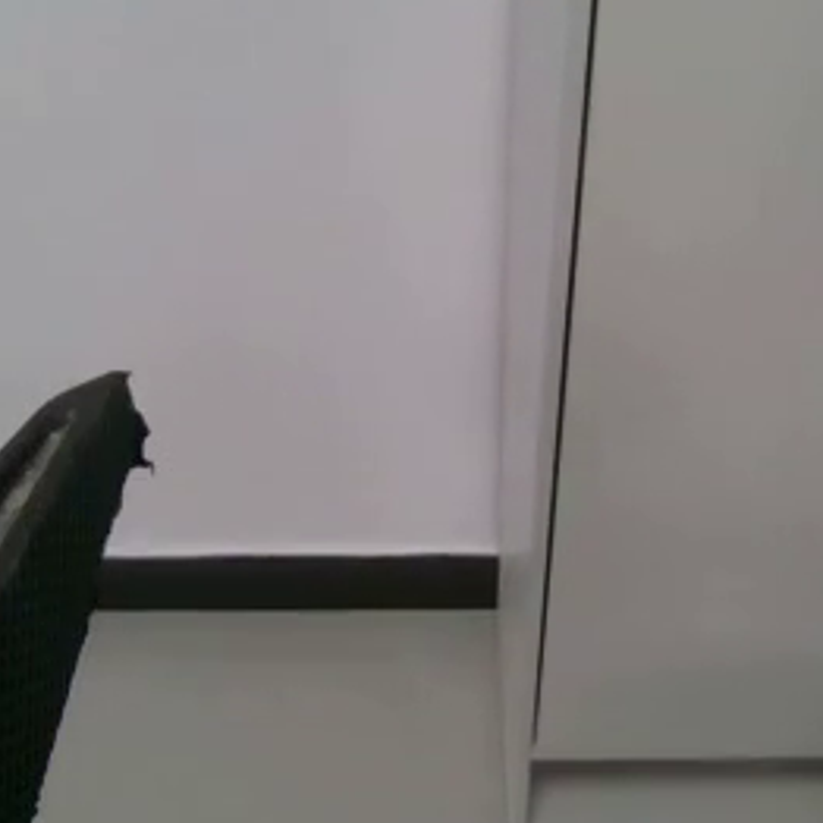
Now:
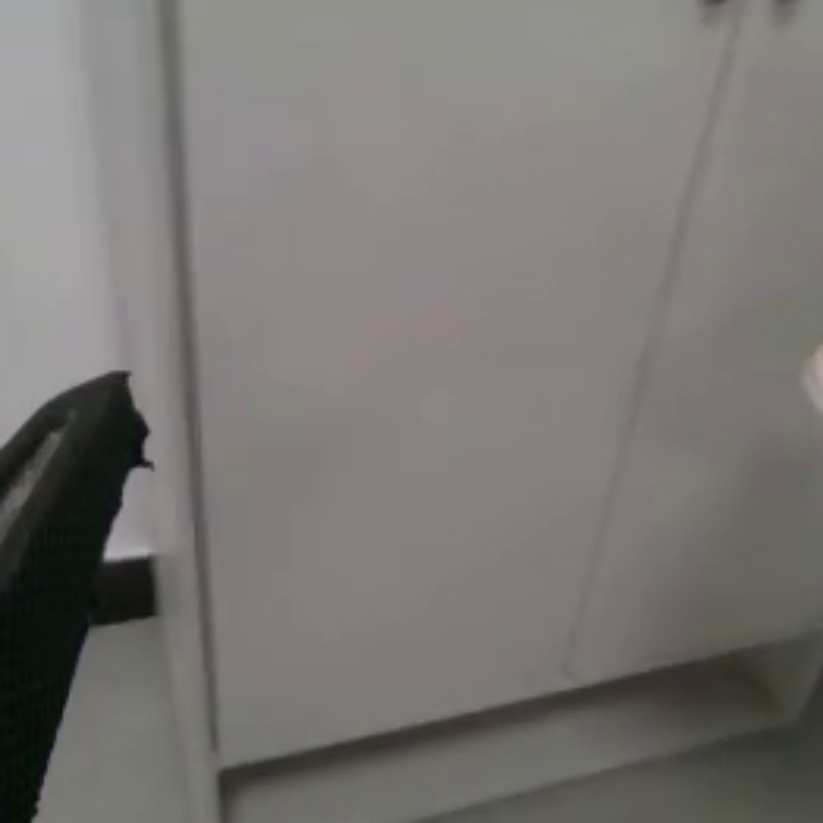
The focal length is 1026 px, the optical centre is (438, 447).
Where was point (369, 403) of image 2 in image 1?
[720, 454]
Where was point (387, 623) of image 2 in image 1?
[706, 656]
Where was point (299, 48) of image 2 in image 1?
[708, 152]
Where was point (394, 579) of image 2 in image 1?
[718, 616]
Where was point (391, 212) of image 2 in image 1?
[766, 290]
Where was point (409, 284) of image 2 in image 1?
[774, 354]
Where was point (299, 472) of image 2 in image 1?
[650, 505]
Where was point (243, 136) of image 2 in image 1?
[649, 220]
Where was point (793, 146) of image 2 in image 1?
out of view
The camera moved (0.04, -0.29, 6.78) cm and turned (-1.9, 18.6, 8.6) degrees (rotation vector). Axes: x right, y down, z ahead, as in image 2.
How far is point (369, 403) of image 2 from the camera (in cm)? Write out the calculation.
Match in image 1: (720, 454)
Lens distortion: small
Without the rotation = (720, 454) rotated by (1.9, -18.6, -8.6) degrees = (377, 404)
Parallax in x = 377 - 369 = 8 px, too small to triangulate
Depth ≈ 43.1 cm
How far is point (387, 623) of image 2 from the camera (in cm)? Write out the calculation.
Match in image 1: (706, 656)
Lens distortion: small
Without the rotation = (706, 656) rotated by (1.9, -18.6, -8.6) degrees = (392, 598)
Parallax in y = 598 - 623 = -25 px
Pixels from centre = 598 - 447 = 151 px
Depth = (focal length · move down - pixels from centre · move ahead) / parallax = (1026 · (-0.29) - 151 · 6.78) / (-25) = (-297.54 - 1023.78) / (-25) = -1321.32 / (-25) = 52.9 cm
